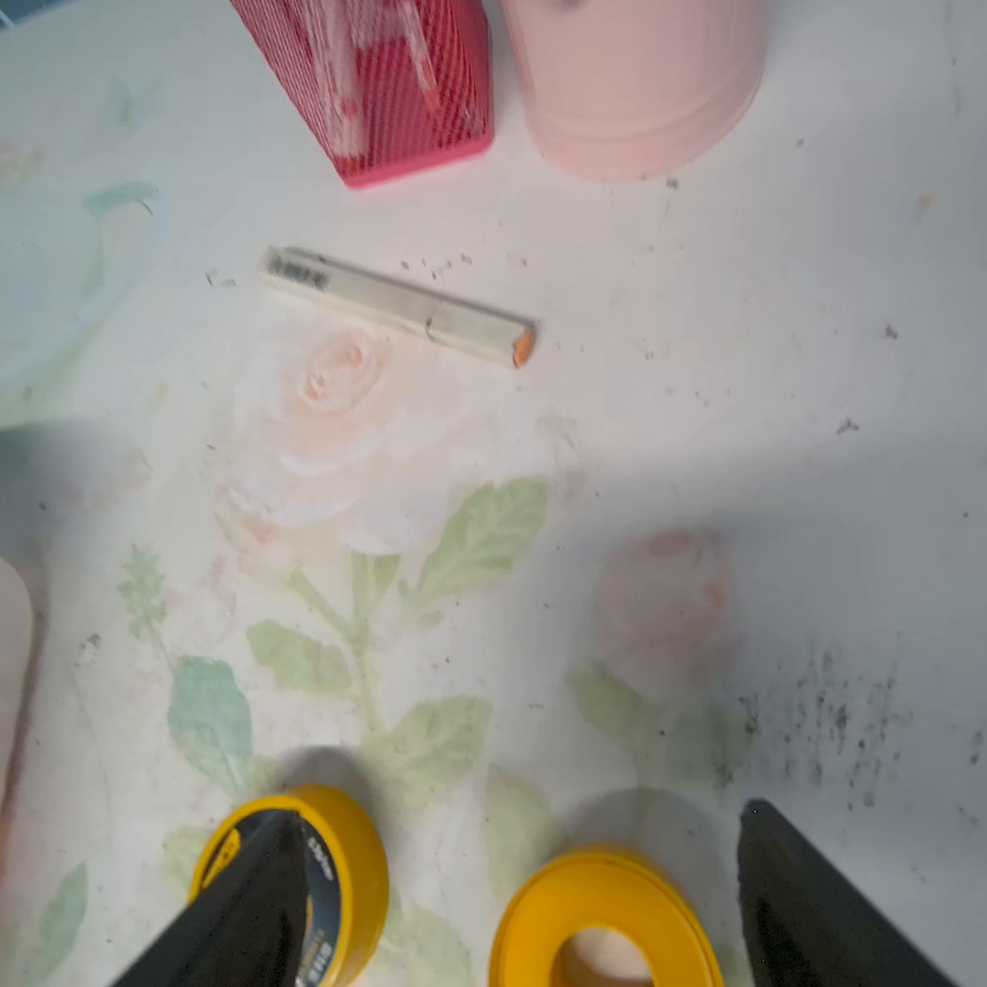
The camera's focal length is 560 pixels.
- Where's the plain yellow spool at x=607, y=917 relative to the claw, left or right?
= right
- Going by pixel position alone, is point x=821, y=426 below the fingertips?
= no
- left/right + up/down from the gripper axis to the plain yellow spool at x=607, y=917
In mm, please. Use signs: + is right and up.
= (24, -58)
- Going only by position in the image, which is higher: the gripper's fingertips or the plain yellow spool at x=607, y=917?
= the gripper's fingertips
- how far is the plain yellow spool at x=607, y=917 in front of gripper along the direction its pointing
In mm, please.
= 19
